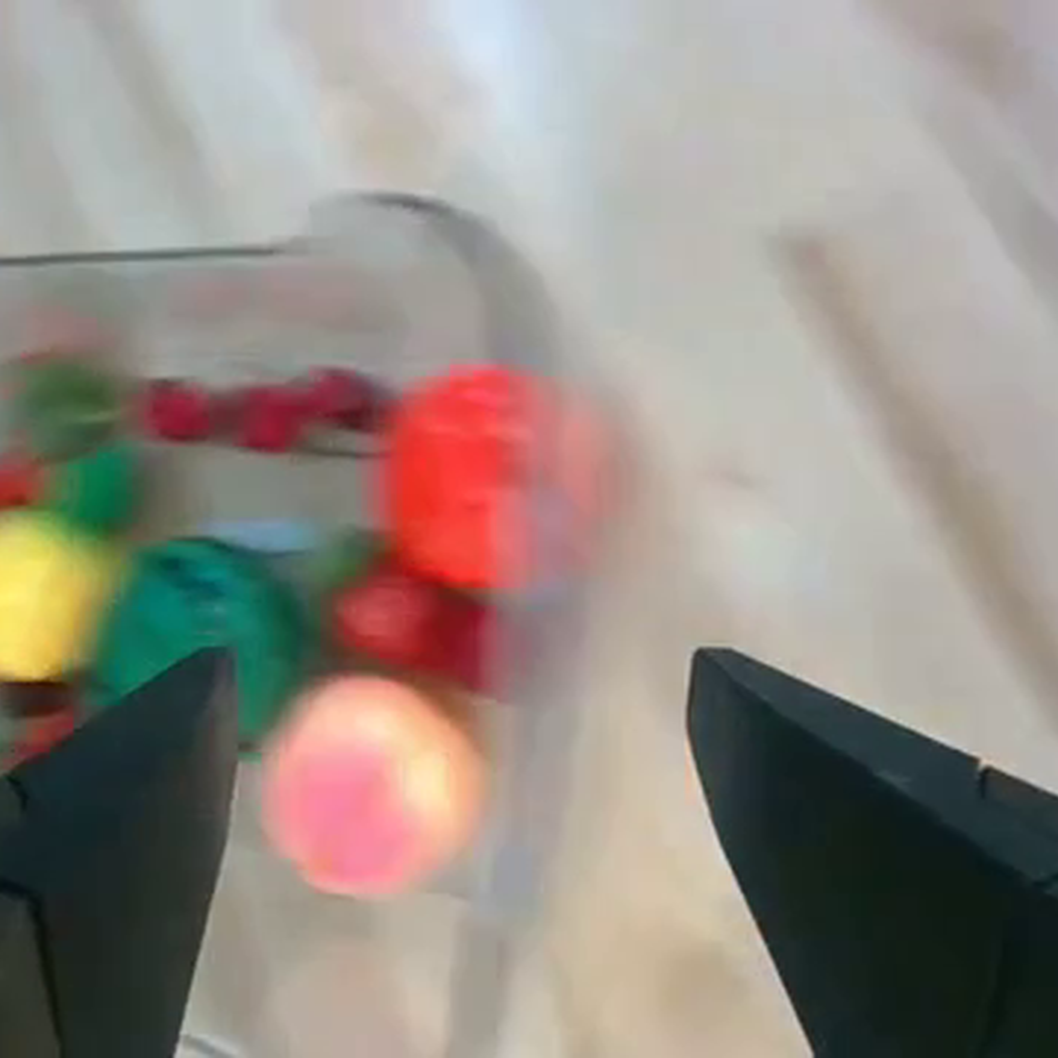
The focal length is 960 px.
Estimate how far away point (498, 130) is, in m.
0.266
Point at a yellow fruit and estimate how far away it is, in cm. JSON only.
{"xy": [33, 577], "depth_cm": 27.7}
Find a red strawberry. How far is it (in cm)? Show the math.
Position in the image: (339, 392)
Edges: (304, 398), (383, 398)
Span in pixels = 383 − 304 = 79 px
Real span ≈ 2.3 cm
Distance = focal length × real span / span in pixels = 960 × 2.3 / 79 = 27.9 cm
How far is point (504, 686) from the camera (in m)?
0.261
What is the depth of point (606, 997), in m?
0.246
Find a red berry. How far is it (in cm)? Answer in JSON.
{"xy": [177, 407], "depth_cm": 29.9}
